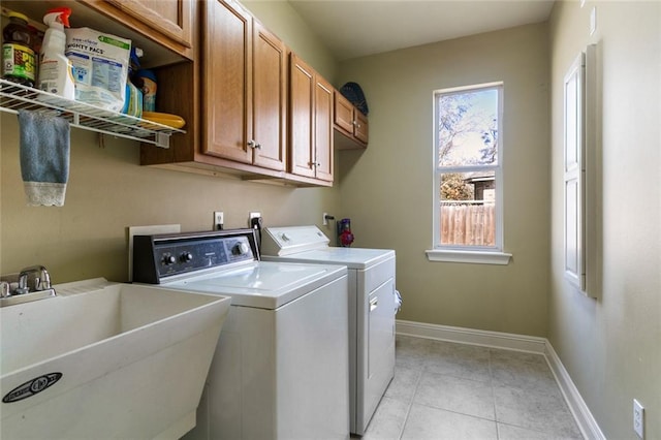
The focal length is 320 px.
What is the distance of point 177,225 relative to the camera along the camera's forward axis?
1.55 m

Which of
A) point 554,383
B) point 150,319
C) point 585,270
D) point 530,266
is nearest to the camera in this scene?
point 150,319

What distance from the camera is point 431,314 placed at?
312 cm

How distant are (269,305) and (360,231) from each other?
2382mm

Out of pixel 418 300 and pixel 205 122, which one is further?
pixel 418 300

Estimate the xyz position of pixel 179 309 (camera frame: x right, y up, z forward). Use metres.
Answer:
(-0.52, -0.31, 1.12)

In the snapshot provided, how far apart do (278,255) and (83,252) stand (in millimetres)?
1001

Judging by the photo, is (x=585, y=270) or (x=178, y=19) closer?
(x=178, y=19)

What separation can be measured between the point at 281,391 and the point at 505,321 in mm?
2519

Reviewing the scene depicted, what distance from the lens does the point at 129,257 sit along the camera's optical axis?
1326 millimetres

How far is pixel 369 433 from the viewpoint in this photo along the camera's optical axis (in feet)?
5.86

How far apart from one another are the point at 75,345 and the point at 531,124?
3.30 meters

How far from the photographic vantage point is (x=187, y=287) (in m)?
1.21

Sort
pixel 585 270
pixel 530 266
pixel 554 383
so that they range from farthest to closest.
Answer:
pixel 530 266, pixel 554 383, pixel 585 270

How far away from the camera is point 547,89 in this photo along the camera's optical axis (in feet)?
8.93

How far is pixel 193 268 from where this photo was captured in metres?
1.42

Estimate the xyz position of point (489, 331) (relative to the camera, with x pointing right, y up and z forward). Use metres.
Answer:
(1.43, -1.00, 2.93)

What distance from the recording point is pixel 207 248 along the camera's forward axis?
1530mm

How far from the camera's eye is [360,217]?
338 centimetres

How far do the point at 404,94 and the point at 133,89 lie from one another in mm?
2588

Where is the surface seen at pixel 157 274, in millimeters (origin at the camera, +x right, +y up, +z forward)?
(-670, -210, 1258)

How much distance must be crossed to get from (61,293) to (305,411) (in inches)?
36.7

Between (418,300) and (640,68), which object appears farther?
(418,300)
